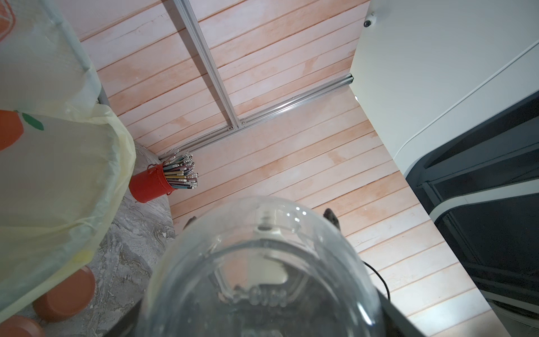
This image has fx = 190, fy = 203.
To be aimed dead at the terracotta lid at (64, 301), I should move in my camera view down.
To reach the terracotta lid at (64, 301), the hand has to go left.
